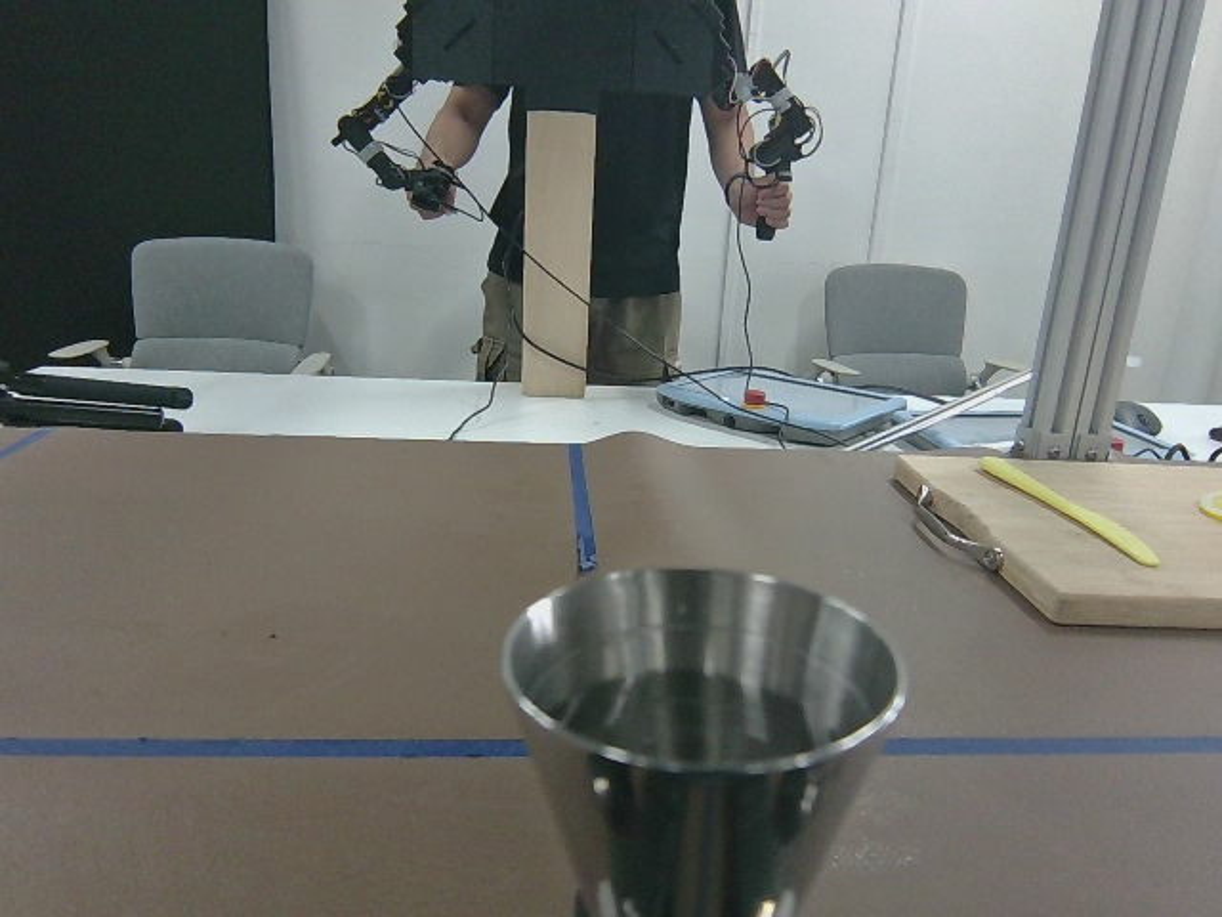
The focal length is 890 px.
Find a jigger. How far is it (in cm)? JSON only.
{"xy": [703, 726], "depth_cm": 23.9}
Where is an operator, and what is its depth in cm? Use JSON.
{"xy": [640, 211], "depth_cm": 156.3}
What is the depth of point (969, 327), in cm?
271.0
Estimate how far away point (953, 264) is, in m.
2.648
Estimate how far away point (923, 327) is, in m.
2.518
